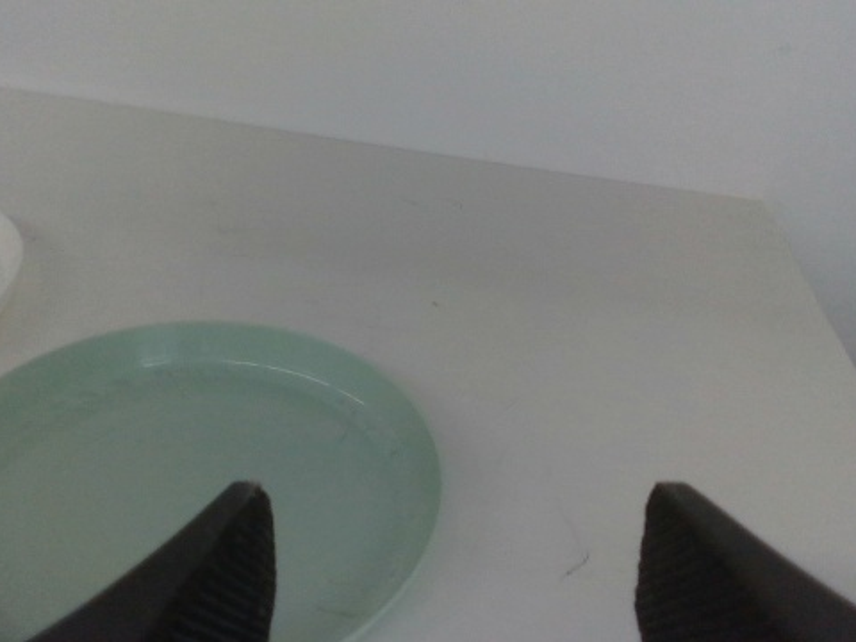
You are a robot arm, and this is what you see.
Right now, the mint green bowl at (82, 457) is 247 millimetres from the gripper tips.
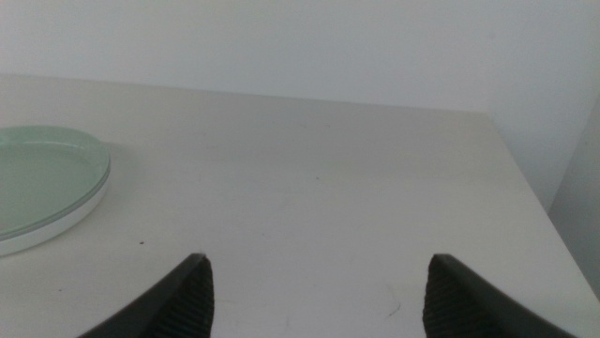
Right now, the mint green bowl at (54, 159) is 441 millimetres from the gripper tips.
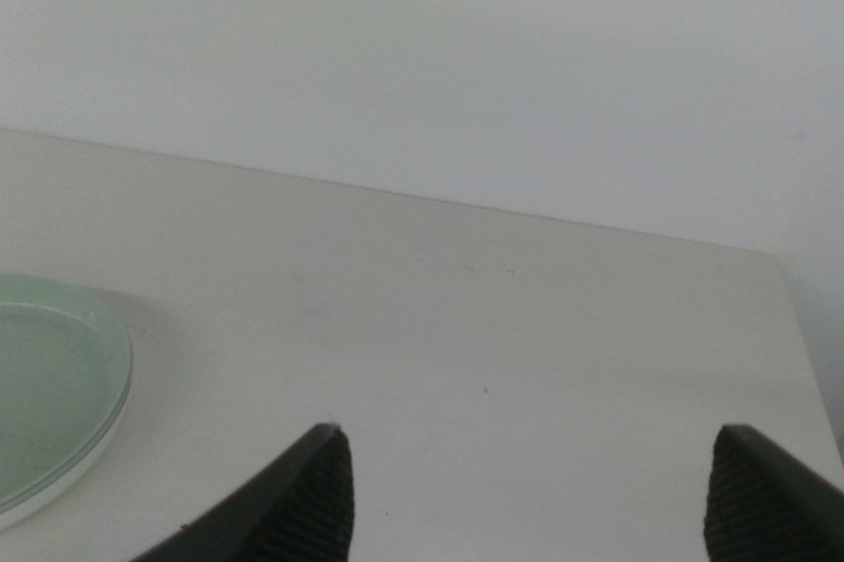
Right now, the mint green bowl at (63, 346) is 434 millimetres from the gripper tips.
